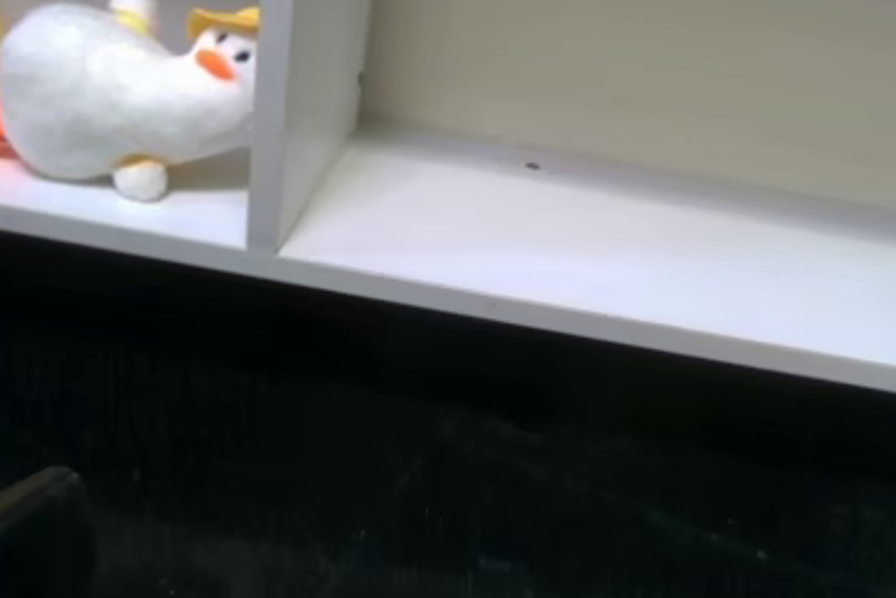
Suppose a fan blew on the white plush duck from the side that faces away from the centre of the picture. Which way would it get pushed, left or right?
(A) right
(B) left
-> A
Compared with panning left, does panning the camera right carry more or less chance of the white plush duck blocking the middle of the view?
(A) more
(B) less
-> B
